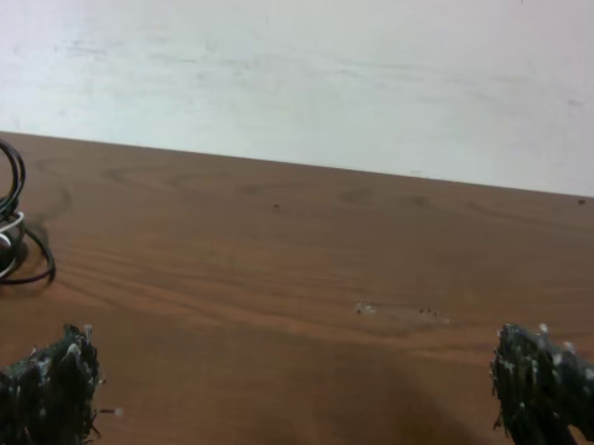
Would the surface at [175, 407] be more than 15 cm from the camera in this shot?
Answer: Yes
Need the farther of the surface at [431, 225] and the surface at [197, 244] from the camera.
Answer: surface at [431, 225]
Tell me how far it is between the surface at [176, 72] and the surface at [32, 190]. Use cm. Just the number.
Answer: 25
I want to know how far the surface at [176, 72] is from the camera. Use cm. Just the number.
Answer: 56
Is the surface at [32, 153] or the surface at [32, 190] the nearer one?
Answer: surface at [32, 190]
Does the surface at [500, 30] lie beyond 20 cm of the camera?
Answer: Yes
What is the Euclidean distance between the surface at [32, 153] and the surface at [175, 407]? Use cm. Just the number.
Answer: 50
